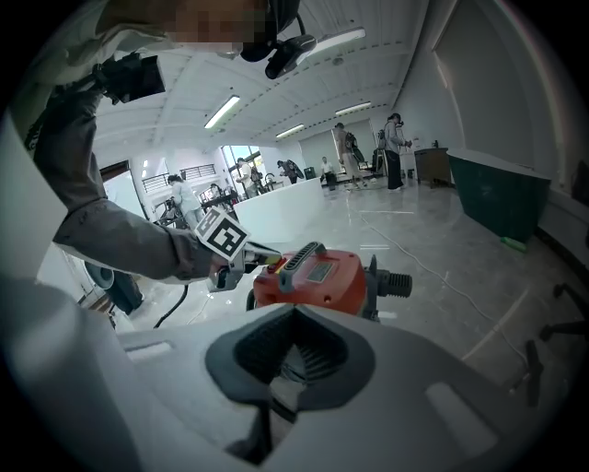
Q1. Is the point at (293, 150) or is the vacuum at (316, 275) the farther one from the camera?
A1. the point at (293, 150)

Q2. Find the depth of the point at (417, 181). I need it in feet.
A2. 9.5 feet

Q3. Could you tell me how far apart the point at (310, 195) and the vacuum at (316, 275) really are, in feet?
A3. 6.3 feet

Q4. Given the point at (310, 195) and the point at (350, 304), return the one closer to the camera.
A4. the point at (350, 304)

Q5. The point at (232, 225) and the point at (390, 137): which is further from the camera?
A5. the point at (390, 137)

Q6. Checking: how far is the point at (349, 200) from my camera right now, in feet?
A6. 8.6 feet

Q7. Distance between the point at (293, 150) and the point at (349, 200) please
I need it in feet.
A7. 16.1 feet

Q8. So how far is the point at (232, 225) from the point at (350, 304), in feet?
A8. 0.8 feet

